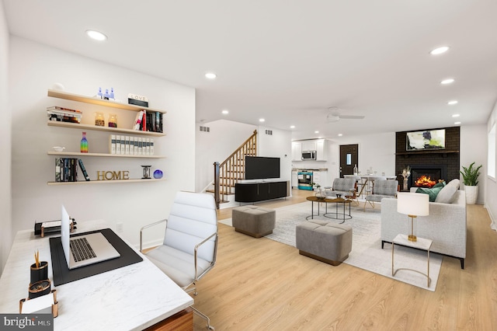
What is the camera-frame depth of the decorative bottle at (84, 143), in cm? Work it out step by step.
Opposite edges: (84, 131), (84, 153)
Real size parallel to the image plane ~ 24.8 cm
Size in the image = 153 - 131 = 22 px
Focal length ~ 230 px
Distance from the camera = focal length * real size / size in the image = 230 * 24.8 / 22 = 259.3 cm
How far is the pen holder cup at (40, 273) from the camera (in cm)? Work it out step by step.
Opposite edges: (47, 261), (30, 283)
Real size parallel to the image plane ~ 12.1 cm
Size in the image = sqrt((47 - 30)**2 + (283 - 261)**2) = 28 px
Distance from the camera = focal length * real size / size in the image = 230 * 12.1 / 28 = 99.4 cm
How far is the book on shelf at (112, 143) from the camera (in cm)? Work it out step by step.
Opposite edges: (112, 134), (112, 154)
Real size parallel to the image plane ~ 24.3 cm
Size in the image = 154 - 134 = 20 px
Distance from the camera = focal length * real size / size in the image = 230 * 24.3 / 20 = 279.4 cm
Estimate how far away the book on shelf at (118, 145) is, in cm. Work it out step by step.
Opposite edges: (118, 135), (118, 154)
Real size parallel to the image plane ~ 24.2 cm
Size in the image = 154 - 135 = 19 px
Distance from the camera = focal length * real size / size in the image = 230 * 24.2 / 19 = 292.9 cm
